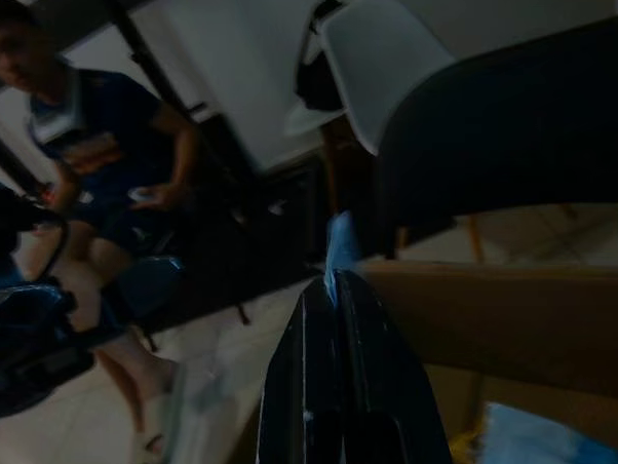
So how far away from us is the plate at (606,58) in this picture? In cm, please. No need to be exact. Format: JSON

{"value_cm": null}

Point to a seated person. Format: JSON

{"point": [97, 139]}

